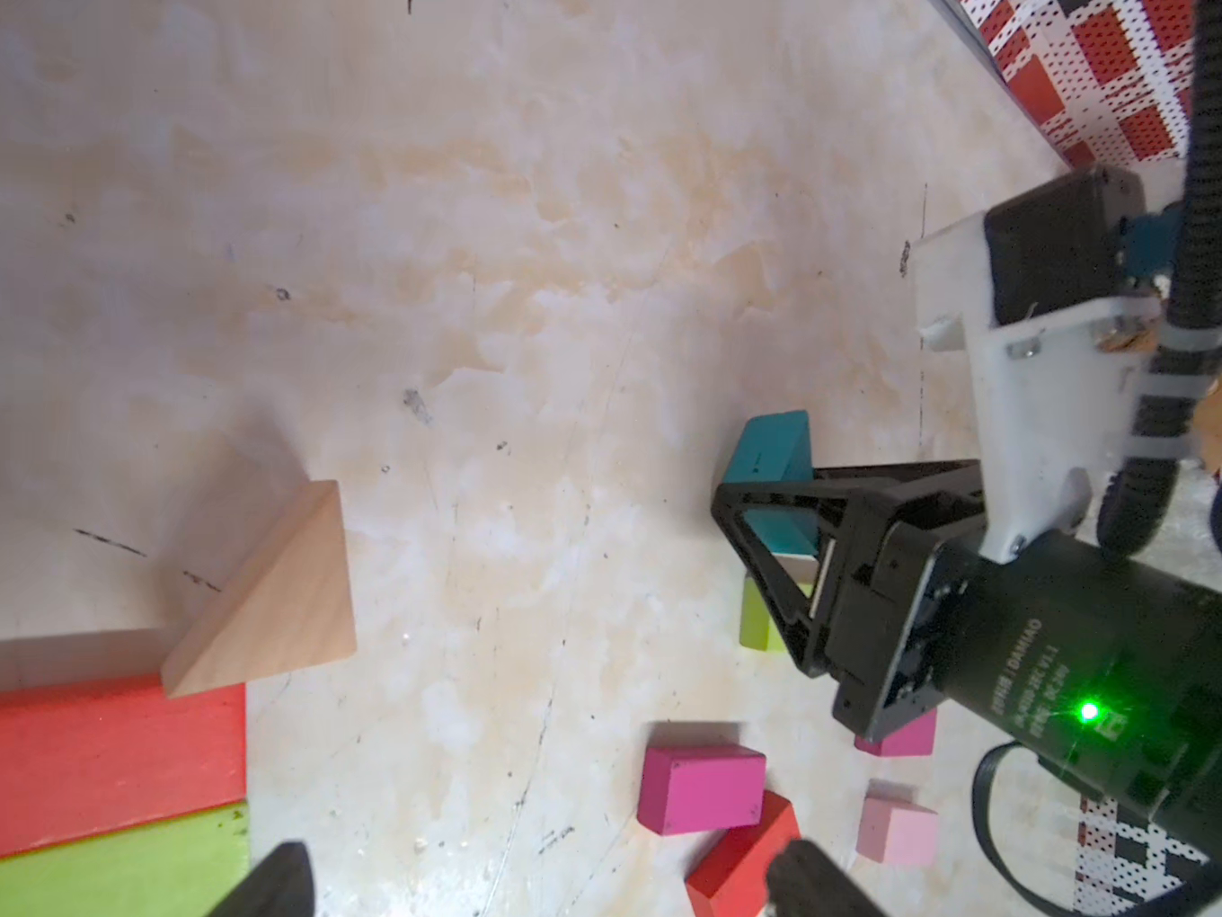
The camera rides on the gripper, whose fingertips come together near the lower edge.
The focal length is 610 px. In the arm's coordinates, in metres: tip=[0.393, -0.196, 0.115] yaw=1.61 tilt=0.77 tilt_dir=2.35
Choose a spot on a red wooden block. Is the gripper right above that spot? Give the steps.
Red wooden block: at (38, 770)
Spot straight below the gripper: (344, 724)
Error right in the picture: about -0.068 m
Error up in the picture: about 0.005 m, after correcting for the viewing angle (in raw pixels, the point is below the landing spot)
Picture right, in the arm's axes = (cos(yaw), sin(yaw)) = (cos(1.61), sin(1.61)) = (-0.039, 0.999)
Picture up, in the arm's axes = (-sin(yaw), cos(yaw)) = (-0.999, -0.039)
Move = error right * picture right + error up * picture up = -0.068 * (-0.039, 0.999) + 0.005 * (-0.999, -0.039) = (-0.002, -0.068) m
New position = tip + move = (0.393, -0.196) + (-0.002, -0.068) = (0.391, -0.264) m
Distance to move = sqrt((-0.002)^2 + (-0.068)^2) = 0.068 m
Lined up (within 0.02 m)? 0.068 >= 0.02, so no
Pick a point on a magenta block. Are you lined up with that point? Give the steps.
Magenta block: at (703, 788)
Spot straight below the gripper: (344, 724)
Error right in the picture: about 0.138 m
Error up in the picture: about -0.043 m
Picture right, in the arm's axes = (cos(yaw), sin(yaw)) = (cos(1.61), sin(1.61)) = (-0.039, 0.999)
Picture up, in the arm's axes = (-sin(yaw), cos(yaw)) = (-0.999, -0.039)
Move = error right * picture right + error up * picture up = 0.138 * (-0.039, 0.999) + (-0.043) * (-0.999, -0.039) = (0.038, 0.140) m
New position = tip + move = (0.393, -0.196) + (0.038, 0.140) = (0.431, -0.056) m
Distance to move = sqrt(0.038^2 + 0.140^2) = 0.145 m
Lined up (within 0.02 m)? 0.145 >= 0.02, so no
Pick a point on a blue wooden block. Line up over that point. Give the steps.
Blue wooden block: at (774, 451)
Spot straight below the gripper: (344, 724)
Error right in the picture: about 0.171 m
Error up in the picture: about 0.084 m
Picture right, in the arm's axes = (cos(yaw), sin(yaw)) = (cos(1.61), sin(1.61)) = (-0.039, 0.999)
Picture up, in the arm's axes = (-sin(yaw), cos(yaw)) = (-0.999, -0.039)
Move = error right * picture right + error up * picture up = 0.171 * (-0.039, 0.999) + 0.084 * (-0.999, -0.039) = (-0.091, 0.168) m
New position = tip + move = (0.393, -0.196) + (-0.091, 0.168) = (0.302, -0.028) m
Distance to move = sqrt((-0.091)^2 + 0.168^2) = 0.191 m
Lined up before moving (within 0.02 m)? 0.191 >= 0.02, so no
